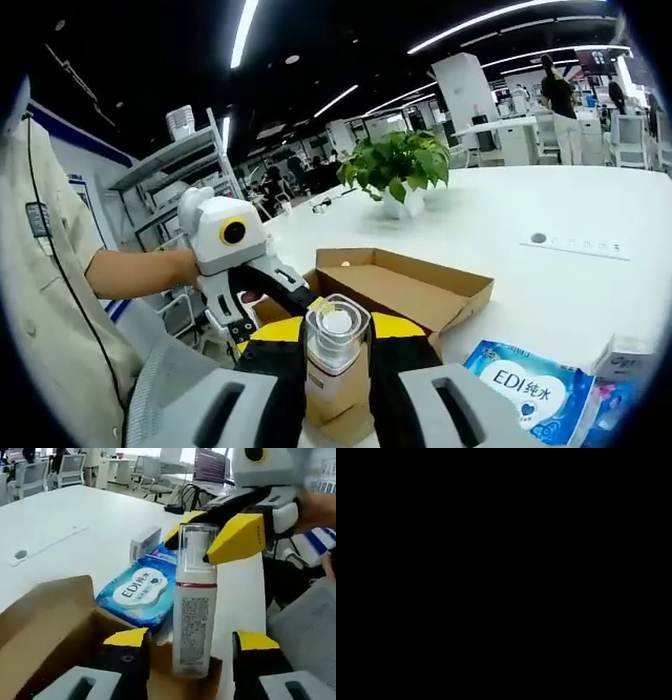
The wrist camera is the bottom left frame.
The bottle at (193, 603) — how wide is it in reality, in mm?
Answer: 26 millimetres
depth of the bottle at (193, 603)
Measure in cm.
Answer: 11.0 centimetres
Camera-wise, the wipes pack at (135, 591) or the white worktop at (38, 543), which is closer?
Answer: The wipes pack
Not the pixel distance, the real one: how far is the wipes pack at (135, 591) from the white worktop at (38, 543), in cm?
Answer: 36.8 centimetres
